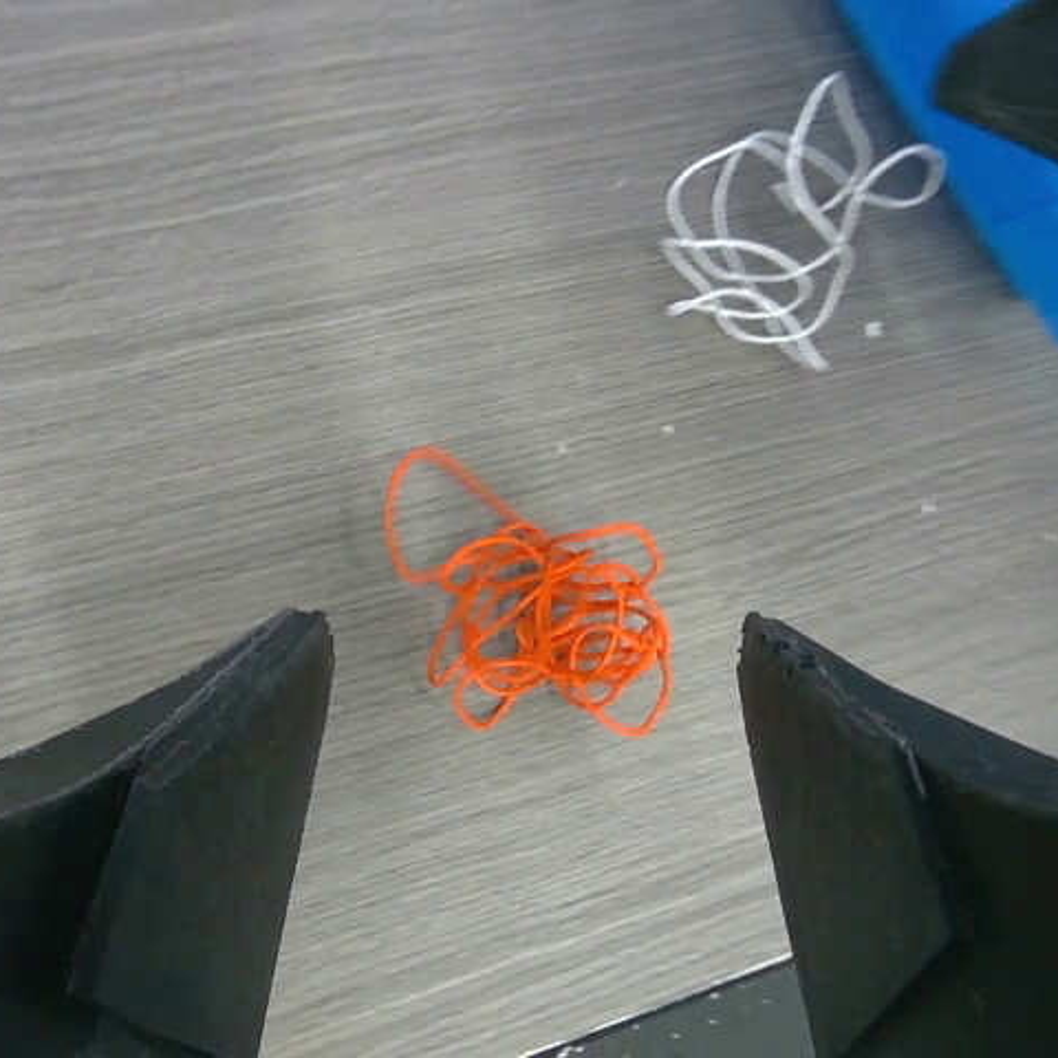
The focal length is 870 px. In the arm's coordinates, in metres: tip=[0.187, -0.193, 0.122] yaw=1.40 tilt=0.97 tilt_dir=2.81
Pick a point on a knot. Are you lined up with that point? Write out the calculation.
Knot: pixel (543, 611)
Spot straight below the gripper: (454, 623)
Offset right in the picture ≈ 0.026 m
Offset up in the picture ≈ 0.003 m
Picture right, in the arm's axes = (cos(yaw), sin(yaw)) = (cos(1.40), sin(1.40)) = (0.170, 0.985)
Picture up, in the arm's axes = (-sin(yaw), cos(yaw)) = (-0.985, 0.170)
Move = offset right × picture right + offset up × picture up = 0.026 × (0.170, 0.985) + 0.003 × (-0.985, 0.170) = (0.001, 0.026) m
Goal = tip + move = (0.187, -0.193) + (0.001, 0.026) = (0.188, -0.167) m
Length of the move = √(0.001² + 0.026²) = 0.026 m
Lined up (within 0.02 m)? 0.026 ≥ 0.02, so no
